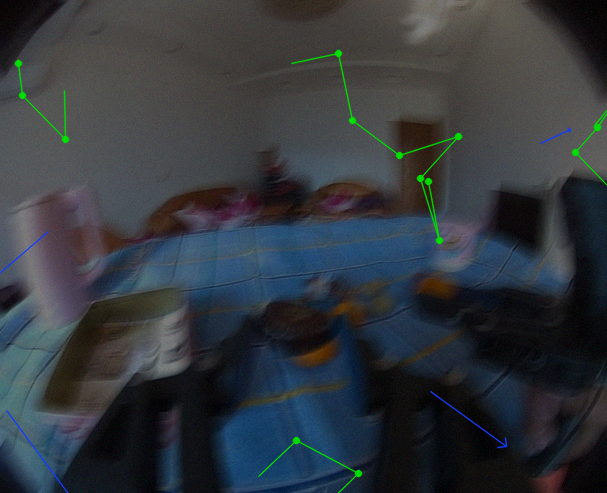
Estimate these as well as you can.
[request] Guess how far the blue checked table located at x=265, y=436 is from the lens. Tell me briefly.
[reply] I'd say 13 centimetres.
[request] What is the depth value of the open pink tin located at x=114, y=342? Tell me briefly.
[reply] 21 centimetres, roughly.
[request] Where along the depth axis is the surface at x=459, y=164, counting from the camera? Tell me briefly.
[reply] The depth is 286 centimetres.
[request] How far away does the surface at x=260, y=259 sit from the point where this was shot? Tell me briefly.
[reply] The camera is 42 centimetres from the surface at x=260, y=259.
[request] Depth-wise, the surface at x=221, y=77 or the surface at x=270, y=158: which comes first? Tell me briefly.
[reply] The surface at x=221, y=77.
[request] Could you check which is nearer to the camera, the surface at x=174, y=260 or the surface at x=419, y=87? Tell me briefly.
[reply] The surface at x=174, y=260 is in front.
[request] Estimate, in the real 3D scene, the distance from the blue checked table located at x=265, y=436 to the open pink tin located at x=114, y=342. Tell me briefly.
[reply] About 23 centimetres.
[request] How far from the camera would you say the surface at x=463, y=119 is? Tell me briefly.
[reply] 241 centimetres.
